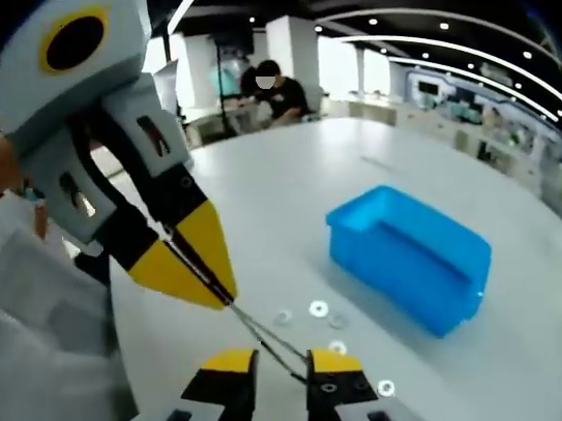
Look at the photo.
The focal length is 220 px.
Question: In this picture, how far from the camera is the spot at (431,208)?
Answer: 22.1 cm.

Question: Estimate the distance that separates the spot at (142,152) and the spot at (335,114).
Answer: 310.3 cm.

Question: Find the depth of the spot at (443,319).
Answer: 13.1 cm.

